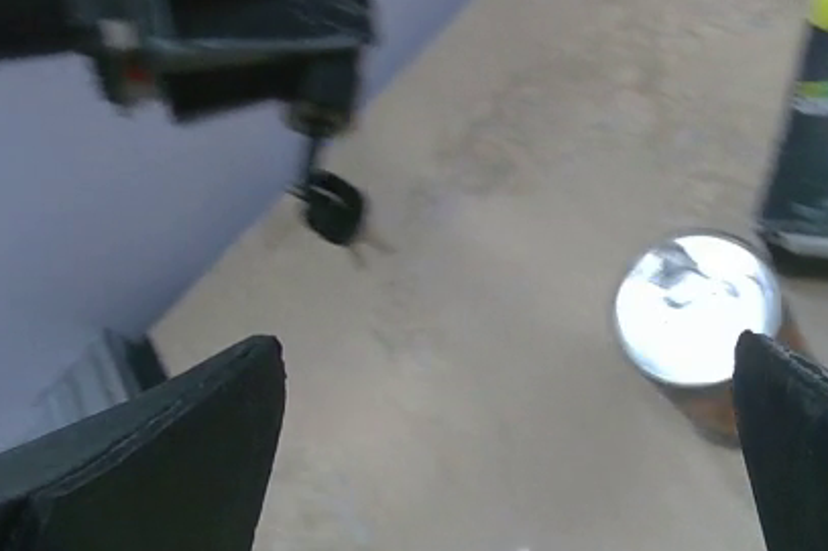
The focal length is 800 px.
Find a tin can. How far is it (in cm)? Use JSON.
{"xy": [702, 289], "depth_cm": 35.3}
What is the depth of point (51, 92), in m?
0.580
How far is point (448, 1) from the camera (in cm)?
71.3
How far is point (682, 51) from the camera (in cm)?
56.2
